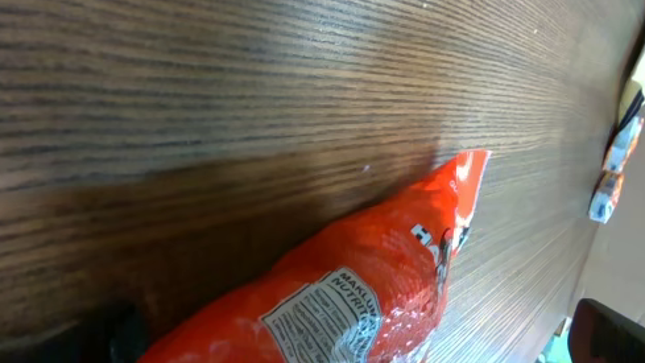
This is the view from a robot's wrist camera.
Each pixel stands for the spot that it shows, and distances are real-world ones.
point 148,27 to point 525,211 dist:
32.3 centimeters
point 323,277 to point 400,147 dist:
7.3 centimeters
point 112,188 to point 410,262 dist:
8.1 centimeters
